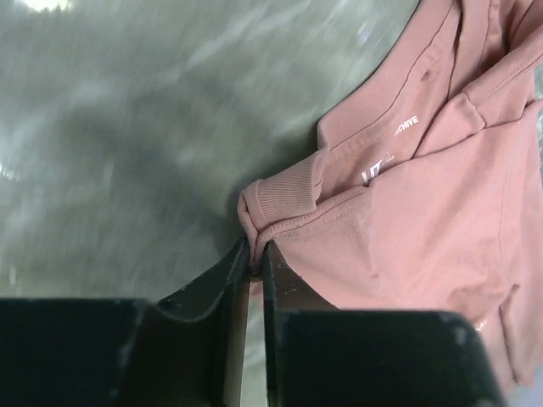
how far left-right is the pink cloth at <413, 209> relative to the hand
No need to be exact.
right by 10 cm
Along the gripper's pointing direction, would the pink cloth at <413, 209> lie beyond a 10 cm advance? Yes or no?
no
